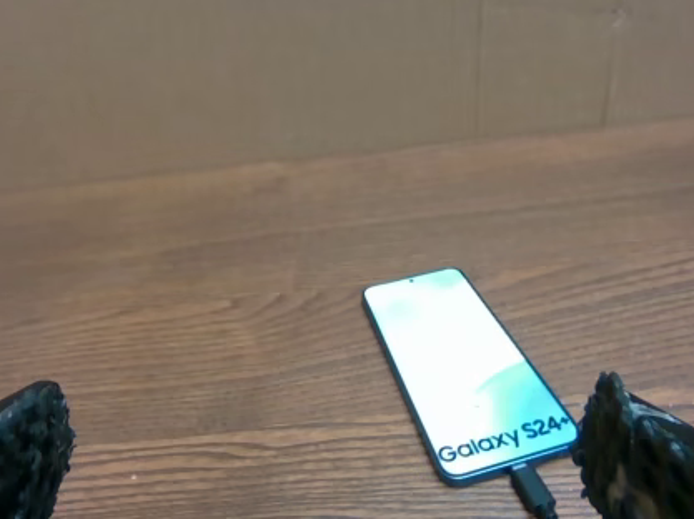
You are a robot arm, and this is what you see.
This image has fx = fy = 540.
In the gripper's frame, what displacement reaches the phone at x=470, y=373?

right: 7.8 cm, down: 14.1 cm, forward: 16.7 cm

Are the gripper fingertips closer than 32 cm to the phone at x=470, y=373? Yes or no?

yes

